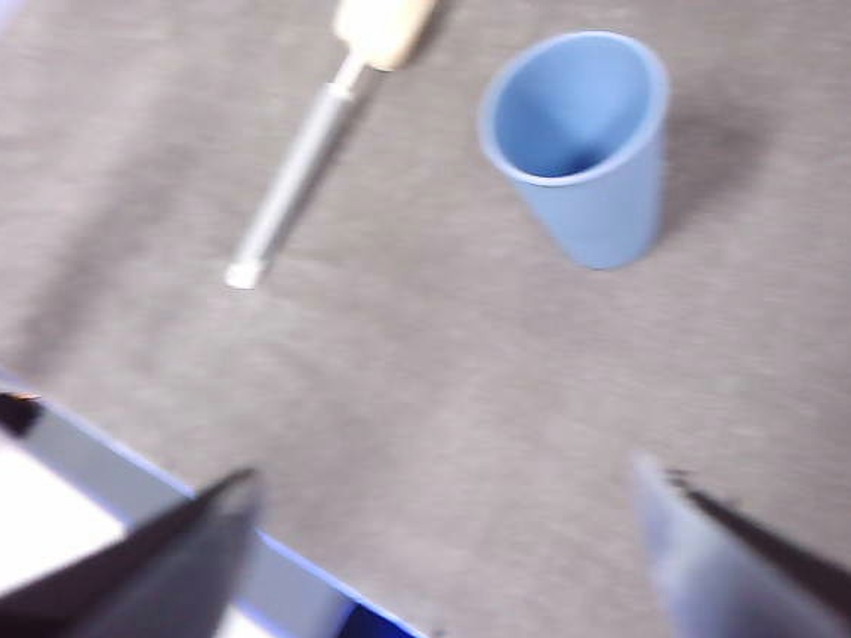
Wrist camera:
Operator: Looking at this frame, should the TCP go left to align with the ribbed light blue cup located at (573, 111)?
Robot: no
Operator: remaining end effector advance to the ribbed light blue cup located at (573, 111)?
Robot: 0.269 m in the pointing direction.
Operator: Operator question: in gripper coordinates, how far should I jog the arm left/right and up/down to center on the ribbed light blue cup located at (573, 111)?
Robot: You'd move 0.064 m to the right and 0.063 m up.
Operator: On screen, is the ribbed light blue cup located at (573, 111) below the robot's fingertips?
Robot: No.
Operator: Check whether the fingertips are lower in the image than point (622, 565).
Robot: No.
